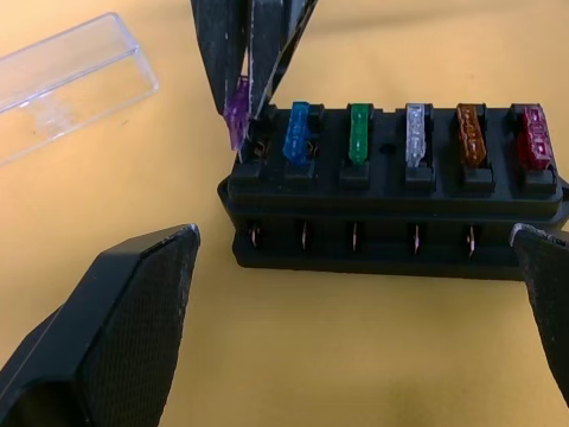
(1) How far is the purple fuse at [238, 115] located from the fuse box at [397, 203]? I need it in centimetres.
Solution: My estimate is 4.9 cm.
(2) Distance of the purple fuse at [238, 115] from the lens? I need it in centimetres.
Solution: It's about 12.6 cm away.
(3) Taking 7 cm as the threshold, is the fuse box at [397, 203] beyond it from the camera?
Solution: yes
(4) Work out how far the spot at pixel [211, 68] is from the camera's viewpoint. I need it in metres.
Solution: It's about 0.118 m away.
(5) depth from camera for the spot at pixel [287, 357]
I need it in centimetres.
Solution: It's roughly 13.3 cm from the lens.
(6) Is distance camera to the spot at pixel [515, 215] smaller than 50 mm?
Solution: no
